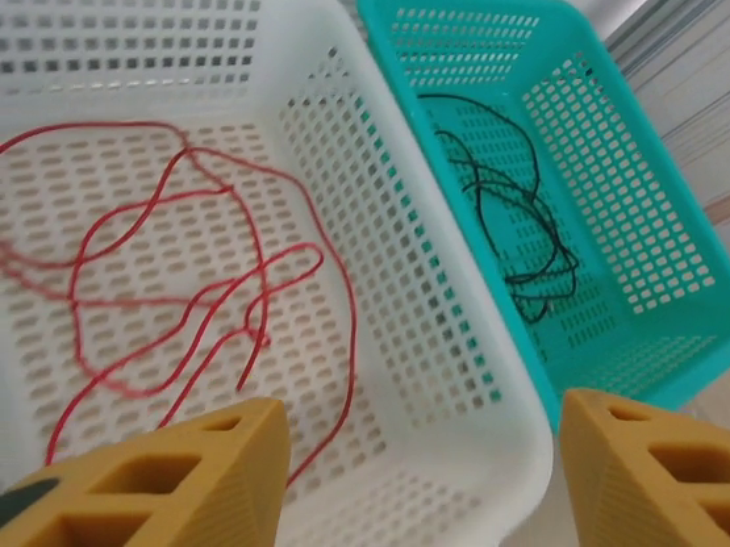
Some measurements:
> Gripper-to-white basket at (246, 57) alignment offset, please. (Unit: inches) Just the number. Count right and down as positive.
(-4.8, -0.9)
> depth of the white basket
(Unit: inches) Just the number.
14.0
